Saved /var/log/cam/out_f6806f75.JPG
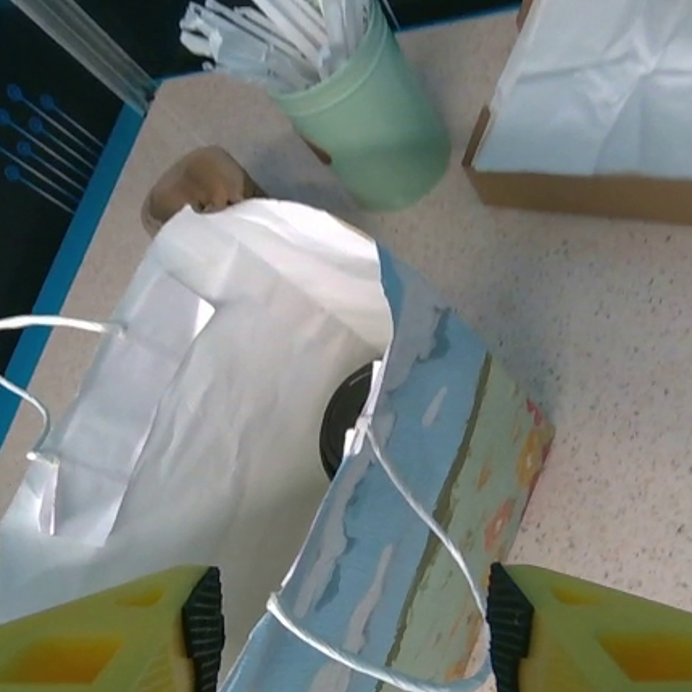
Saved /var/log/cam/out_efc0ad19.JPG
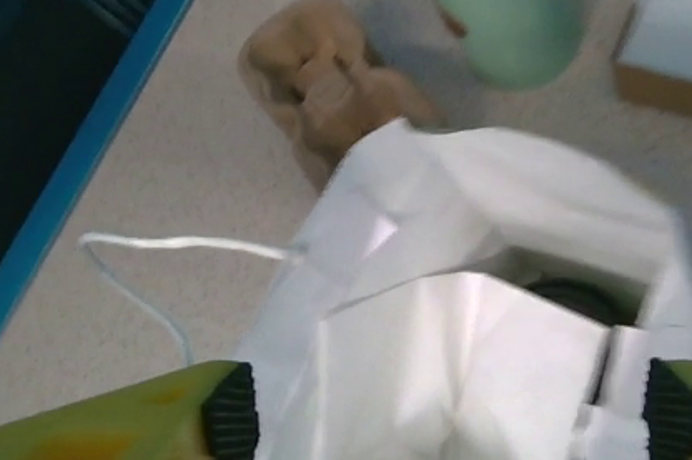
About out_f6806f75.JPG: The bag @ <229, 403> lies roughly 27.3 centimetres from the fingertips.
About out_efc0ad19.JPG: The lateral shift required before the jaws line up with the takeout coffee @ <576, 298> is 6.8 centimetres right.
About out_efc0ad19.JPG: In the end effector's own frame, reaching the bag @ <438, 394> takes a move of 0.3 centimetres left, 19.5 centimetres down and 18.3 centimetres forward.
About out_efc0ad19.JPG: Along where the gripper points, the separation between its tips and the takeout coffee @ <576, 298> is 19.8 centimetres.
